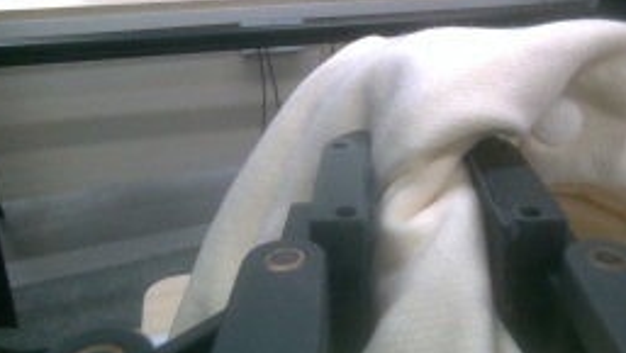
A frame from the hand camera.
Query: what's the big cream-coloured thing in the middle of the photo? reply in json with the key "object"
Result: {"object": "cloth or garment"}
Query: Which is at a greater distance from the camera, the cloth at <434, 254> or point <15, 281>?
Result: point <15, 281>
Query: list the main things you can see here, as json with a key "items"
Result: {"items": ["cream fabric", "dark grey gripper fingers", "thin dark cables", "black horizontal bar", "pale wall"]}
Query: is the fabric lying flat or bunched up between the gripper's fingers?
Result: it's bunched up and creased between the fingers.
Query: i need the depth for point <559, 232>
In cm, please. Digits only.
Result: 7
